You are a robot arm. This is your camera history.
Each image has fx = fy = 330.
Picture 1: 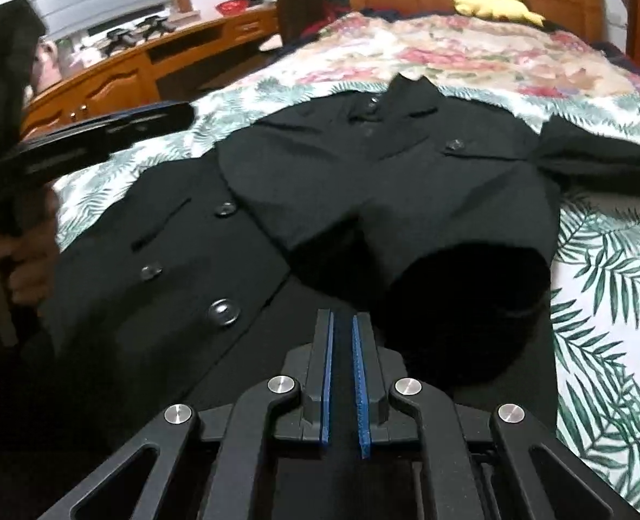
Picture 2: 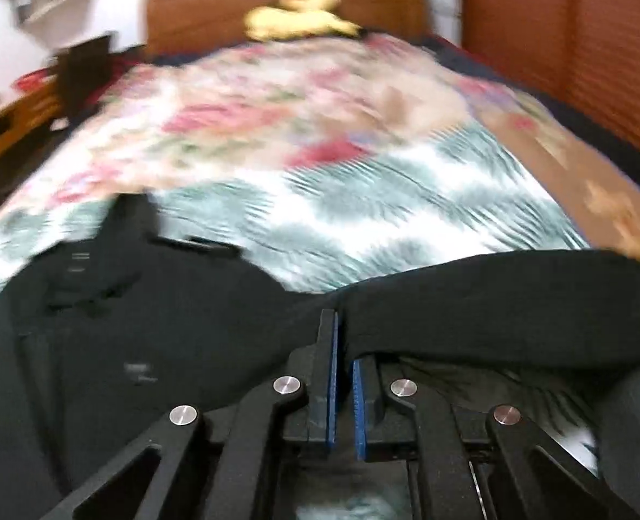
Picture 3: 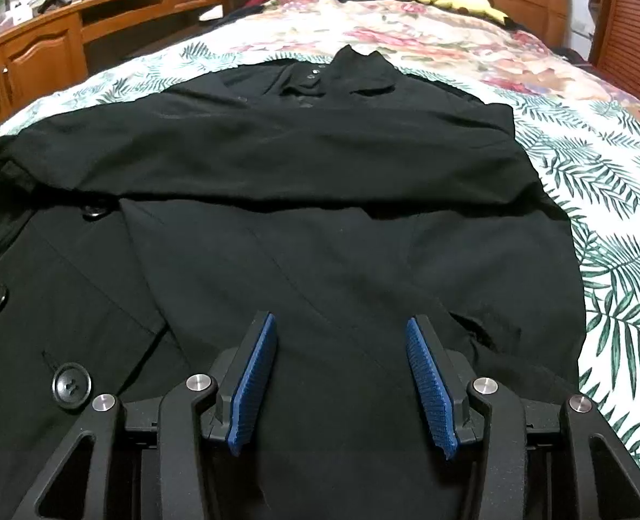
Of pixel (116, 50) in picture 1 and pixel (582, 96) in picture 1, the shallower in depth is pixel (582, 96) in picture 1.
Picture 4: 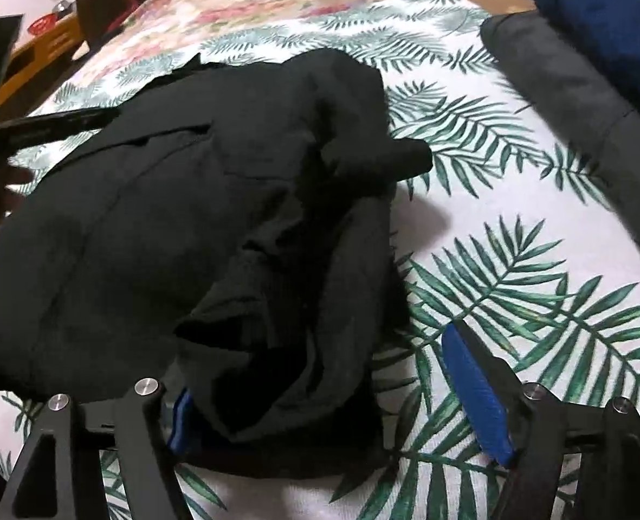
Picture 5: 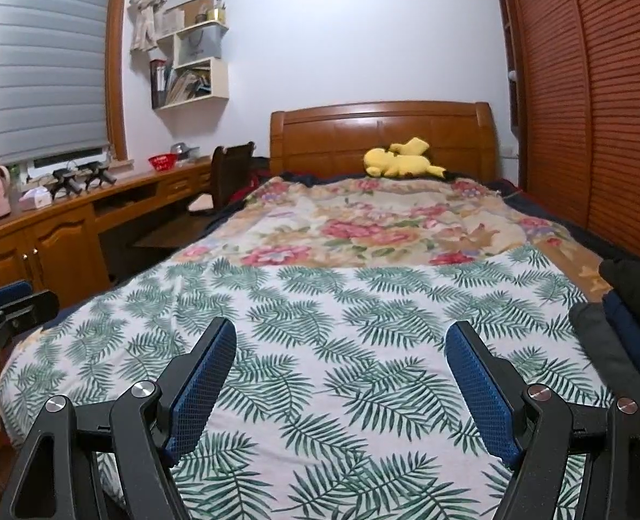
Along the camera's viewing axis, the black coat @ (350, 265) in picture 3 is 16.2 centimeters out.
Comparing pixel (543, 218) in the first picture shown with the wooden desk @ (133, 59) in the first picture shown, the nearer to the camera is pixel (543, 218) in the first picture shown.
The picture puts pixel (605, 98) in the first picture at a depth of 42.2 centimeters.
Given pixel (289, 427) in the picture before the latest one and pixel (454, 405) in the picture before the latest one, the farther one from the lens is pixel (454, 405) in the picture before the latest one.
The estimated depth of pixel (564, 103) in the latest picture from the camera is 98.5 centimeters.
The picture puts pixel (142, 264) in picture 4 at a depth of 12.4 centimeters.
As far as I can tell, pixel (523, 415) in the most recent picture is 6.9 centimeters from the camera.
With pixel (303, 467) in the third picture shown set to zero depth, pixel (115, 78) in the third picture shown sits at 43.5 centimeters.
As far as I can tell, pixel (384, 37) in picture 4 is 36.9 centimeters from the camera.
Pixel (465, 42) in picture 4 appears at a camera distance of 30.9 centimeters.
